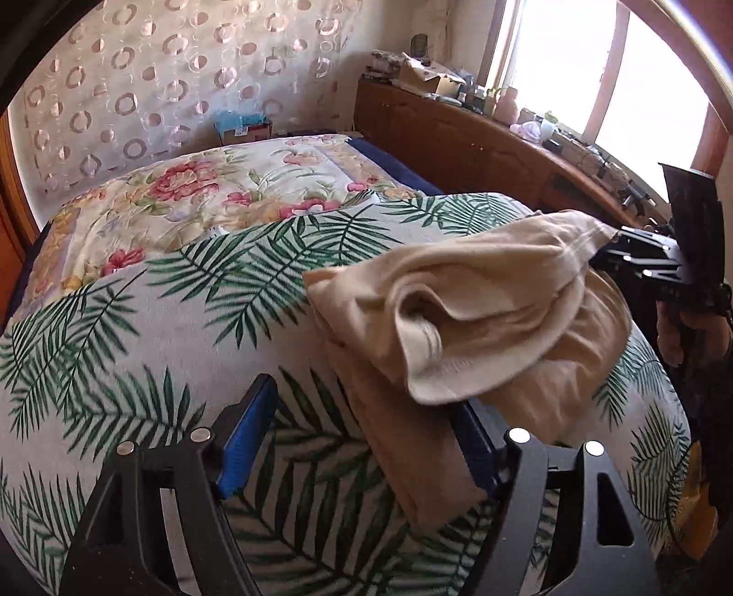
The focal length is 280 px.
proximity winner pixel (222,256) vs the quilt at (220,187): pixel (222,256)
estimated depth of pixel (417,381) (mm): 99
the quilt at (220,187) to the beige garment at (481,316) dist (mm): 845
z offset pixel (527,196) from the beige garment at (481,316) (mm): 931
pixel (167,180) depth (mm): 721
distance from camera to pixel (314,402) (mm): 133
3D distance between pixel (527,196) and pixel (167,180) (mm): 1433
